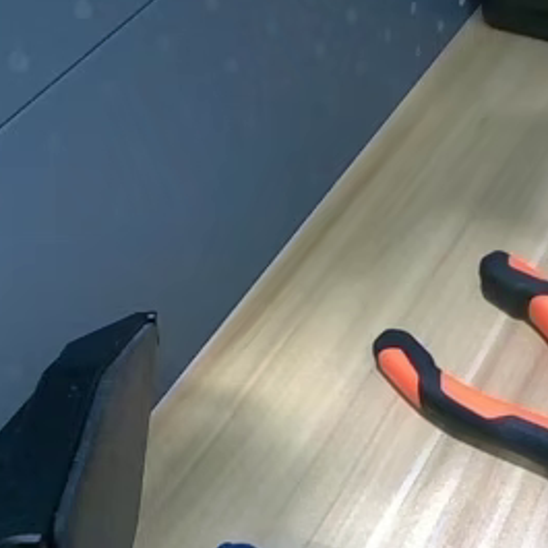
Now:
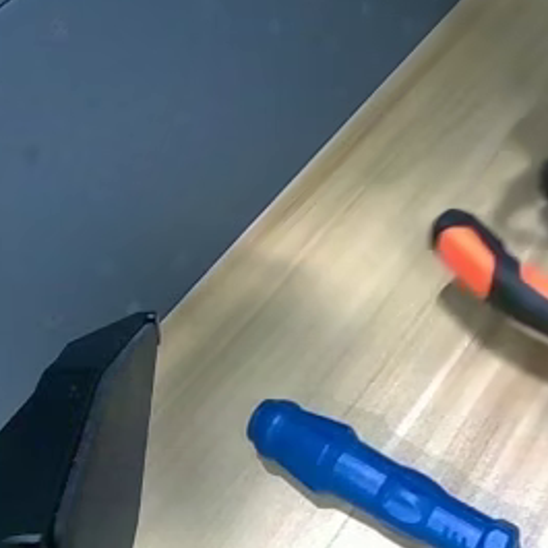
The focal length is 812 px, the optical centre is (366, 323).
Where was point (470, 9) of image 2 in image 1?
[400, 124]
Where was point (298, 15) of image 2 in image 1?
[233, 152]
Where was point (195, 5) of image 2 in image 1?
[130, 157]
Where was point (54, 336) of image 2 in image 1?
hidden
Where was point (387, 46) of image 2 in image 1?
[322, 168]
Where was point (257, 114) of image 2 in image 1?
[197, 250]
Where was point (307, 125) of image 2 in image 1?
[247, 252]
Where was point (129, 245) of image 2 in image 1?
hidden
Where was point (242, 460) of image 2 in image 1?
out of view
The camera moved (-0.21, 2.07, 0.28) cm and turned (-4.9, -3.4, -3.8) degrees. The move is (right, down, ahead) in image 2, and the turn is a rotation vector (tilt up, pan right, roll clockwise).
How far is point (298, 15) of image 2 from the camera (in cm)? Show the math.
Match in image 1: (233, 152)
Lens distortion: small
With the camera's turn undone = (233, 152) rotated by (4.9, 3.4, 3.8) degrees = (294, 73)
Shift in y = 73 - 15 = 58 px
Pixels from centre = 73 - 323 = -250 px
Depth = (focal length * move down - pixels from centre * move ahead) / shift = (812 * 2.07 - (-250) * 0.28) / 58 = (1680.84 - (-70)) / 58 = 1750.84 / 58 = 30.2 cm
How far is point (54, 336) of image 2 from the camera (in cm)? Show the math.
Match in image 1: hidden, so can't triangulate
Estimated depth: about 25.5 cm
